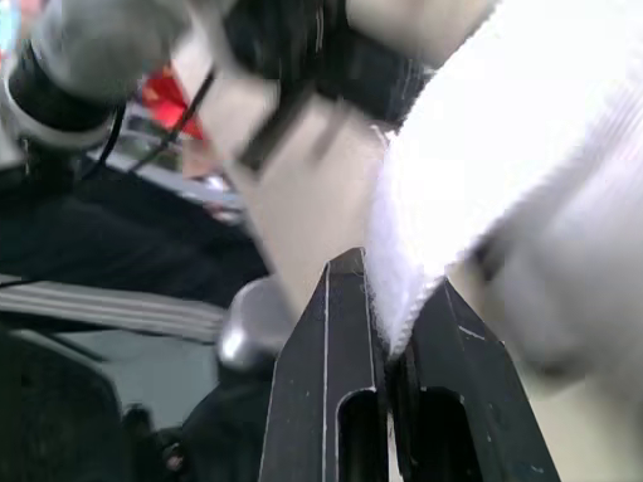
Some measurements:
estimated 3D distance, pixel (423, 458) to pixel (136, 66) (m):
0.227
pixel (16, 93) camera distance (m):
0.252
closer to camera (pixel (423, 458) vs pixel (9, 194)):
pixel (423, 458)
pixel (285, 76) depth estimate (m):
0.173
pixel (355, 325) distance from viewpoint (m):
0.070
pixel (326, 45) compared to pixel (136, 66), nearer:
pixel (326, 45)
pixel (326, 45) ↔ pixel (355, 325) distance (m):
0.130
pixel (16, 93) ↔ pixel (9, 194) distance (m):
0.065
